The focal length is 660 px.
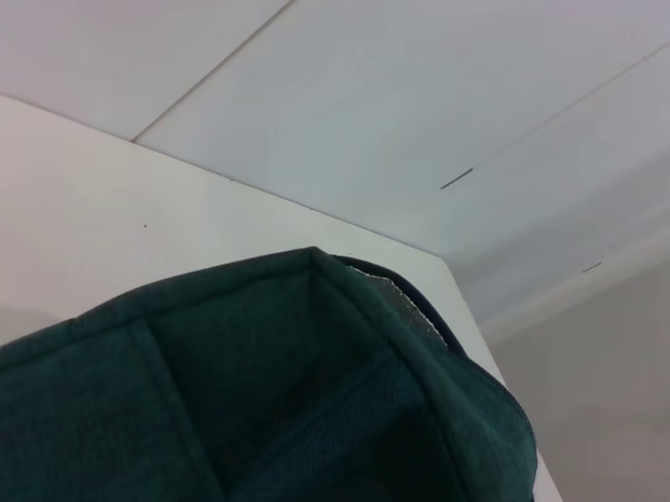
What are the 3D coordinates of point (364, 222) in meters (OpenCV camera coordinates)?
(0.035, -0.035, 0.790)

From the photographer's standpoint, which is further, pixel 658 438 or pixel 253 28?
pixel 658 438

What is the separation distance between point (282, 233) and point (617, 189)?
1.732 feet

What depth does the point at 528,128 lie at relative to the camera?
27.26 inches

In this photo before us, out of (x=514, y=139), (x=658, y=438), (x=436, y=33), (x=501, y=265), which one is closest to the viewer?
(x=436, y=33)

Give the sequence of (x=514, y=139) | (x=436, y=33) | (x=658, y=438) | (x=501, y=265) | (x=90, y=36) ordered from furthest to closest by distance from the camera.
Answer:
(x=658, y=438) → (x=501, y=265) → (x=514, y=139) → (x=436, y=33) → (x=90, y=36)

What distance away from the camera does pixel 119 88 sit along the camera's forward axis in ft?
1.504

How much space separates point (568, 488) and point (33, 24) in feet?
4.522

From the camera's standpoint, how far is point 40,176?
1.364 ft

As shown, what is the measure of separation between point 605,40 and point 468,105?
0.127 metres

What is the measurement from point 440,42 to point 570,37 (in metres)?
0.125

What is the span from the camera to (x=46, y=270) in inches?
15.03

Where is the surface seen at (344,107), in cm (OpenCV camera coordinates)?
(0.8, -12.4, 56.4)

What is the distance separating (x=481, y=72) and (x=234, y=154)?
8.94 inches

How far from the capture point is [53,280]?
382 mm

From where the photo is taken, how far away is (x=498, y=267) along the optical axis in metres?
1.091

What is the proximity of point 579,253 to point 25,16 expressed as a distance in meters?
0.978

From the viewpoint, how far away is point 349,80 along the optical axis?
533 millimetres

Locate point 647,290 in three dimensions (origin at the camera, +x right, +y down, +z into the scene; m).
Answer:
(0.636, 0.080, 1.355)

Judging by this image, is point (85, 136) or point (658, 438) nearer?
point (85, 136)

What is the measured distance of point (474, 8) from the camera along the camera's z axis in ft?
1.638

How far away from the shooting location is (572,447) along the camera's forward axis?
1.412 m

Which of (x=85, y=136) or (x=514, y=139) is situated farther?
(x=514, y=139)
